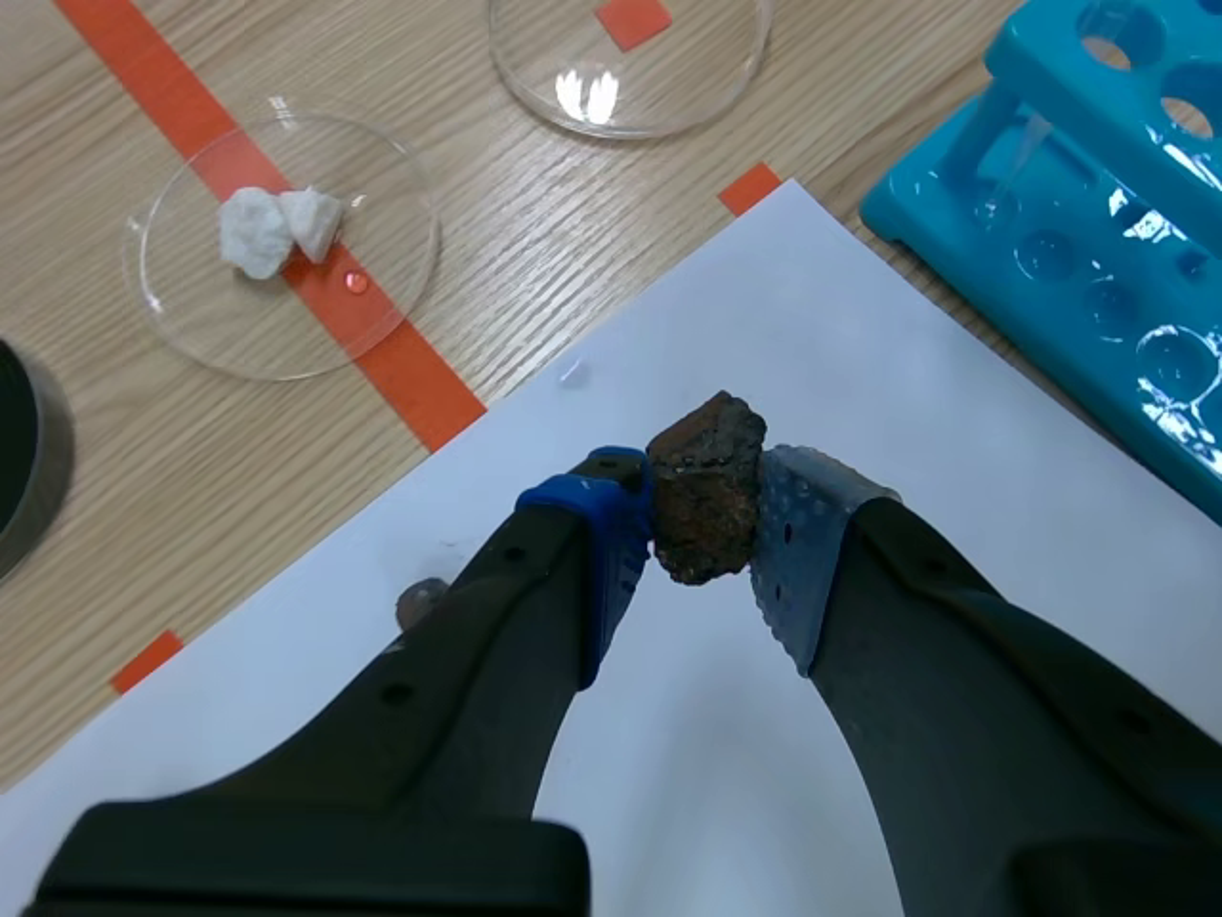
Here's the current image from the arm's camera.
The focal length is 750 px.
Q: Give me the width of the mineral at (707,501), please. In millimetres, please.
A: 19 millimetres
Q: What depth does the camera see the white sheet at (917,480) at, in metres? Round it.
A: 0.20 metres
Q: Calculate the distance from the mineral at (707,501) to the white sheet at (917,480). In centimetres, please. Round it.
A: 10 centimetres
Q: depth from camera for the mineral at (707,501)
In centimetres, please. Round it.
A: 14 centimetres
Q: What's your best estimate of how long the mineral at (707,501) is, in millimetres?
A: 36 millimetres
